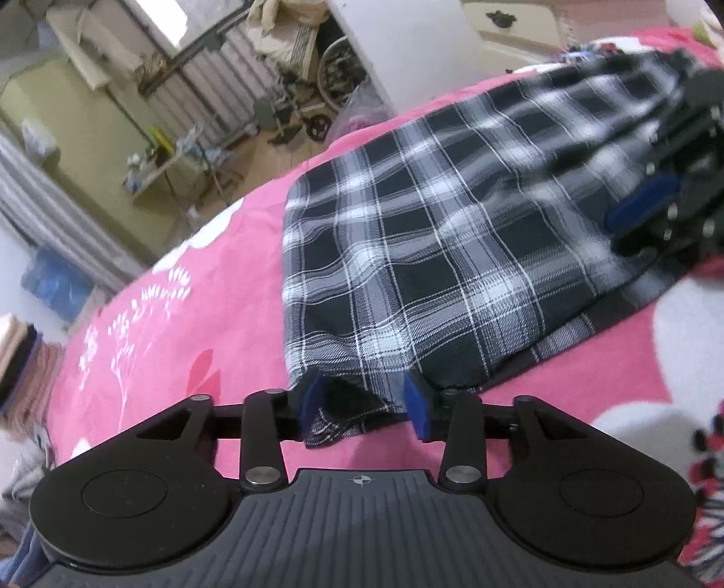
Guess how far the spot at (206, 106) is from the lens. (in centimetres)
=> 241.1
Which has the larger depth value, the black-and-white plaid garment at (430, 253) or the pink bedcover at (204, 317)?
=> pink bedcover
What's the range from the camera to the spot at (446, 100), in centimetres?
=> 32.8
Is the spot at (207, 190) less than 300 centimetres from the camera? Return a boolean.
=> True
